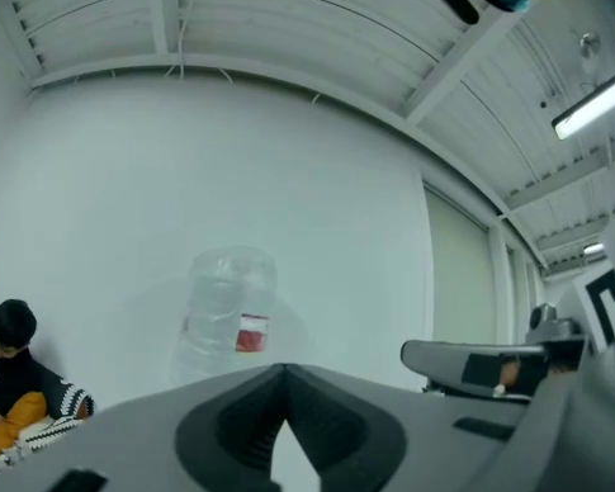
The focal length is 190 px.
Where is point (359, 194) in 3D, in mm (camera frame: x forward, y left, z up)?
(1111, -304, 302)

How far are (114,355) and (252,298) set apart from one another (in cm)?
65.9

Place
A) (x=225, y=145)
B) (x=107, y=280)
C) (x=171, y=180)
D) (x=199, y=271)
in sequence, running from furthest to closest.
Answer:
(x=225, y=145) > (x=171, y=180) > (x=107, y=280) > (x=199, y=271)

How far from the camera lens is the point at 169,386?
1.607 feet

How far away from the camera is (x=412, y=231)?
117.4 centimetres

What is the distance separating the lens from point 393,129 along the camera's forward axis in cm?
157.4

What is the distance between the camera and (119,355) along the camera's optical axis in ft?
1.498

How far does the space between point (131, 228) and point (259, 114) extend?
100.1 centimetres

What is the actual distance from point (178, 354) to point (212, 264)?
0.856ft

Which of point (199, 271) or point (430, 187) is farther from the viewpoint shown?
point (430, 187)

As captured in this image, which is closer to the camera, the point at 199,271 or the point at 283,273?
the point at 199,271

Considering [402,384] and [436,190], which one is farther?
[436,190]

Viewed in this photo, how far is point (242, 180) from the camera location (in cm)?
89.2

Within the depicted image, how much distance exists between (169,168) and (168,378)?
956mm

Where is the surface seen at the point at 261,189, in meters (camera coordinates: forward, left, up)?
(0.908, 0.217, 0.279)

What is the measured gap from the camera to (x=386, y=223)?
1.105 m

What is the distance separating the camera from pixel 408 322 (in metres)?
0.937

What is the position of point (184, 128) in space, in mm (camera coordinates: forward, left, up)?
(895, 676, 698)

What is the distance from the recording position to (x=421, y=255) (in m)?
1.134

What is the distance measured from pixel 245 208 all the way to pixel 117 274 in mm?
630

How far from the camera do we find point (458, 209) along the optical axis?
6.111ft

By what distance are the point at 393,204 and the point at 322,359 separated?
1001mm

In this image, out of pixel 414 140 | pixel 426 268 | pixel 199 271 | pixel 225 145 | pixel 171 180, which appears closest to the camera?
pixel 199 271
